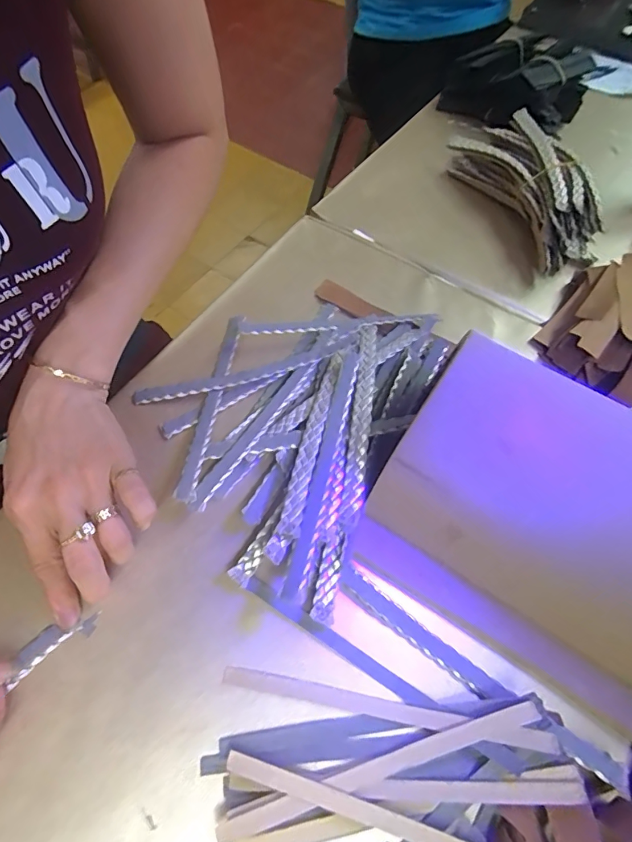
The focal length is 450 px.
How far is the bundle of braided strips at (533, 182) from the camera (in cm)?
47.3
